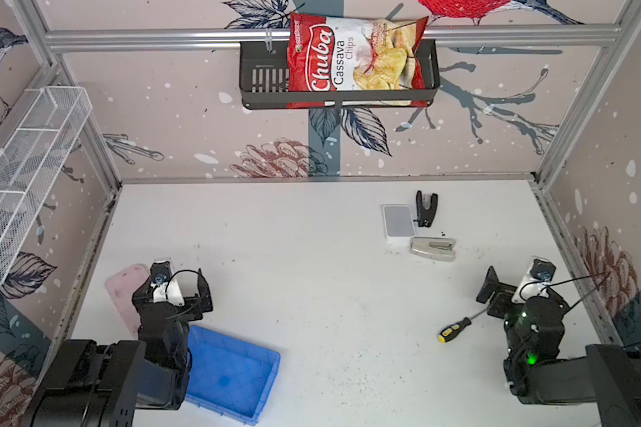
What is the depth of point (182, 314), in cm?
81.6
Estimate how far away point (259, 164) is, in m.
1.24
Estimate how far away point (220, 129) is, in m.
1.15
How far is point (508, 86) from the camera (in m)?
1.07
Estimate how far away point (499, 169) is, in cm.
125.6
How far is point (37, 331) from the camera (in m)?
0.95
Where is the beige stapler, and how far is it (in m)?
(439, 248), 1.062 m
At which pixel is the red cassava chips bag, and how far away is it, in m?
(327, 53), 0.892 m
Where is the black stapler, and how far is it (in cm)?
(425, 215), 113.4 cm
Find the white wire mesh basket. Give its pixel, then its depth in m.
(13, 176), 0.808 m
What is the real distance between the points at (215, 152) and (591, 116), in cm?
93.7
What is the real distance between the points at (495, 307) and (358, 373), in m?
0.29
